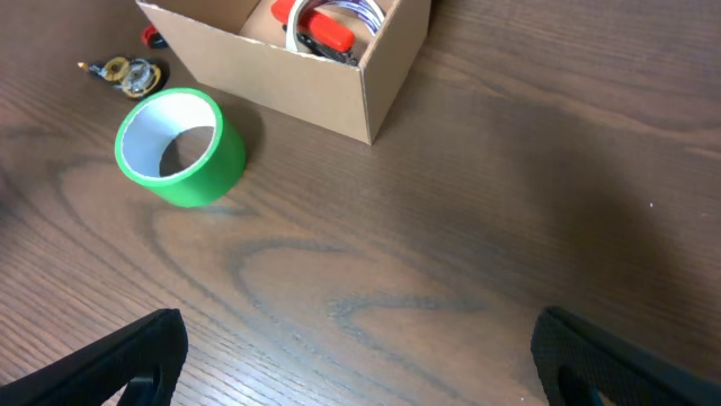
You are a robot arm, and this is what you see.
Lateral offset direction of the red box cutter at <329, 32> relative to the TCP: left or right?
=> left
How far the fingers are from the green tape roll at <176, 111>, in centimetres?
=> roughly 29.6 cm
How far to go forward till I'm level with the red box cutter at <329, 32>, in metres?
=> roughly 0.278 m
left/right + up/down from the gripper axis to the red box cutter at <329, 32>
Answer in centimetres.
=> left 2.6 cm, then up 7.4 cm
